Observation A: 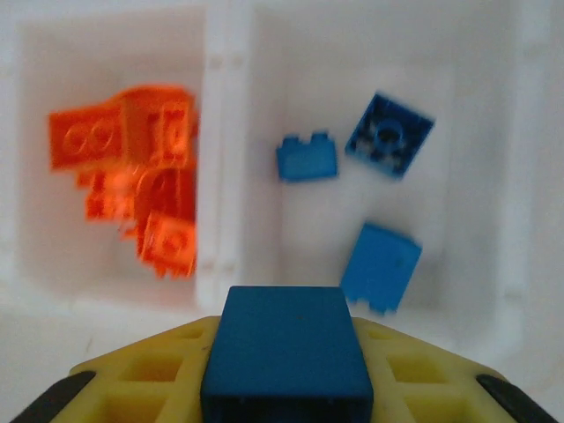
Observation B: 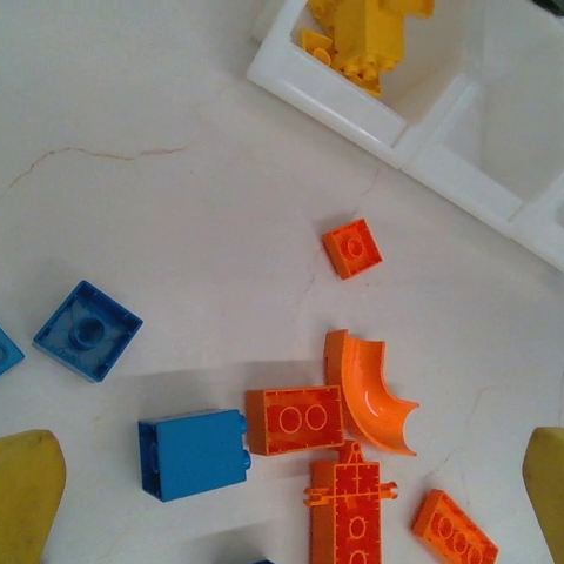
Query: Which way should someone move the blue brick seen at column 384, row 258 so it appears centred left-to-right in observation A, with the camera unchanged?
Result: Left
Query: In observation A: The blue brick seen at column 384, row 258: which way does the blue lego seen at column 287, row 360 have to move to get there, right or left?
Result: Right
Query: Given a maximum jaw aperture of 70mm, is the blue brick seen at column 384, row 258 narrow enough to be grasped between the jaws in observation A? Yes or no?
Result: Yes
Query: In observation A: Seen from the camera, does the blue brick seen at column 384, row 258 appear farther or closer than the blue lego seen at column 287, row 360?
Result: Farther
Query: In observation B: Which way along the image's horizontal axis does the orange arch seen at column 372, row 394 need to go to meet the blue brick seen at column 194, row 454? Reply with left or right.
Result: Left
